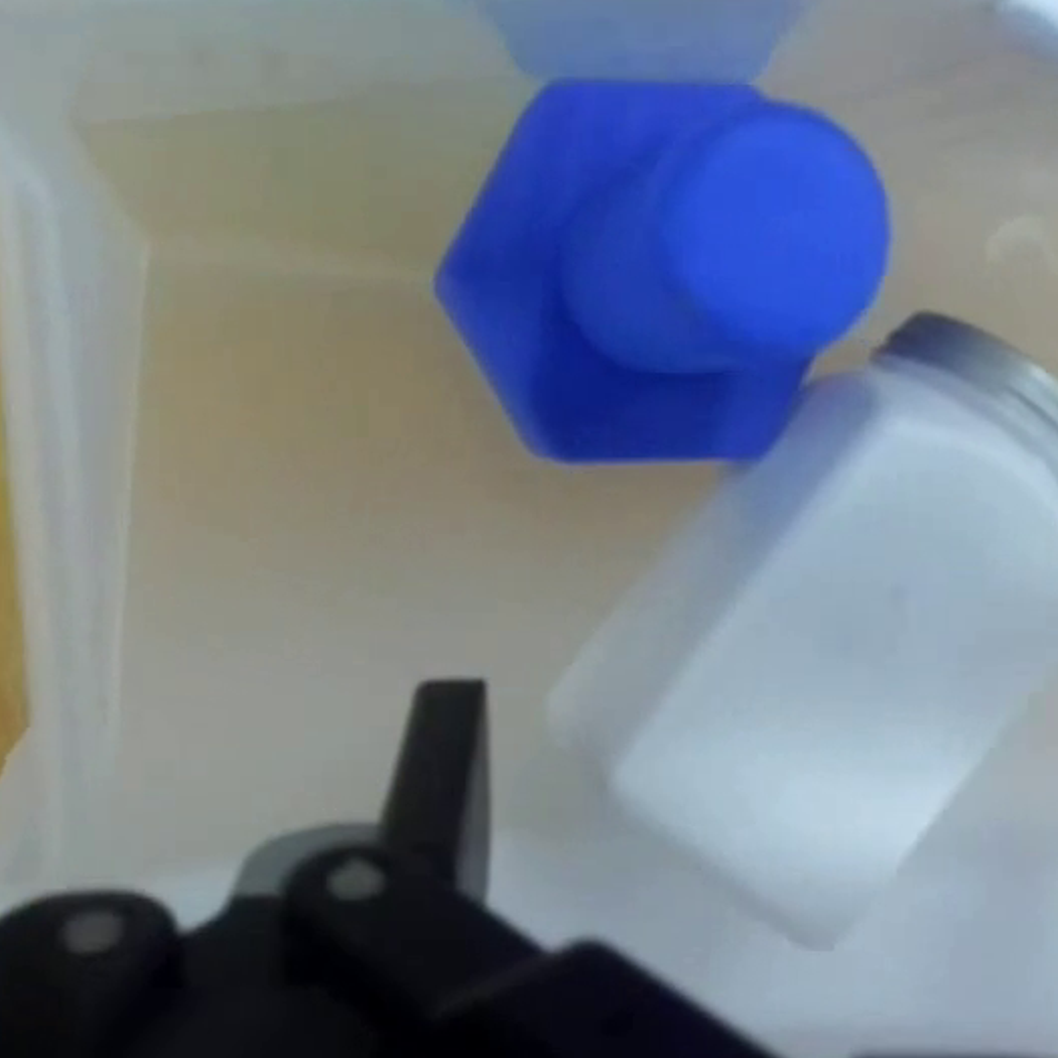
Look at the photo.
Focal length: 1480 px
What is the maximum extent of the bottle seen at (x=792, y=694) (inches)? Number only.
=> 2.6
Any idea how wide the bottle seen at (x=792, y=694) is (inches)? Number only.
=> 1.6
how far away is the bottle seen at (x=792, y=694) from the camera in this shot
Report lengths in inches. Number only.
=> 6.1
